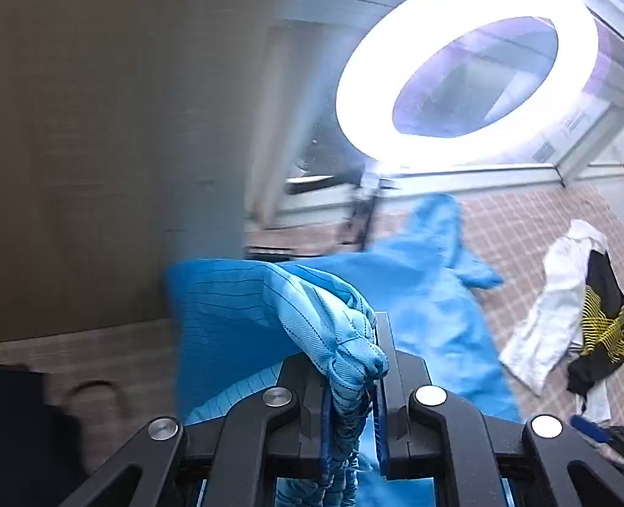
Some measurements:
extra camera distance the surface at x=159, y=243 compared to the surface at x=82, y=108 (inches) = 5.2
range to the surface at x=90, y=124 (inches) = 9.4
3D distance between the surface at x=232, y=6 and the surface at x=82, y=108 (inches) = 5.2
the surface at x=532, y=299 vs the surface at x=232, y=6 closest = surface at x=232, y=6
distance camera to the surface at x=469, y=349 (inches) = 19.1
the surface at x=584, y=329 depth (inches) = 21.9
